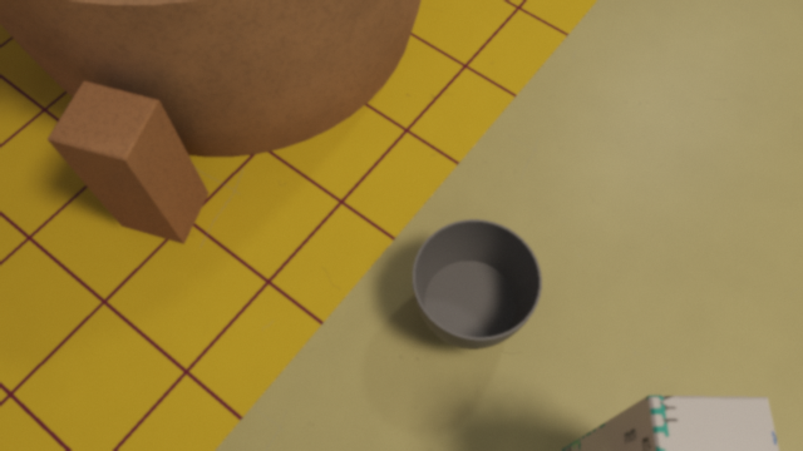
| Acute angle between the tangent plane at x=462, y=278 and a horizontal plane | 0 degrees |
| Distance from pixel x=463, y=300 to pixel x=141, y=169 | 15.4 centimeters |
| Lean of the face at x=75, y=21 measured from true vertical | 0 degrees |
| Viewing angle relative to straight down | 26 degrees |
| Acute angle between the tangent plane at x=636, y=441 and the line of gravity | 0 degrees |
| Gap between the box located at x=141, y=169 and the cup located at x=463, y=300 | 11.6 centimeters |
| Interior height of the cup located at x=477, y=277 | 3.3 centimeters |
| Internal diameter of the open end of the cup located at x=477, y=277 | 5.3 centimeters |
